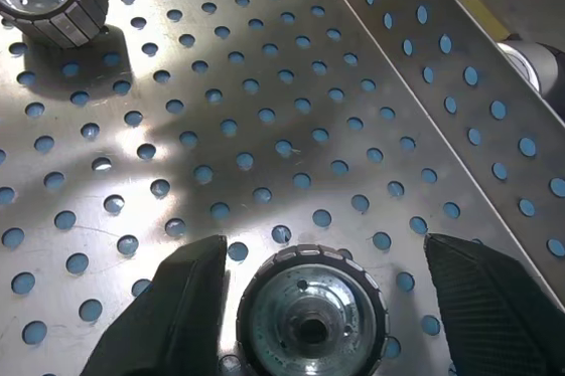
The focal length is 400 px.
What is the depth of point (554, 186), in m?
0.120
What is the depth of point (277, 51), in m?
0.151
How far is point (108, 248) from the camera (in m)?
0.115
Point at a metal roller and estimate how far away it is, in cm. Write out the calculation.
Location: (307, 323)
Opposite edges: (247, 287), (377, 365)
Apparent size = √((377 - 247)² + (365 - 287)²) = 152 px
Real size ≈ 3.6 cm
Depth = focal length × real size / apparent size = 400 × 3.6 / 152 = 9.5 cm
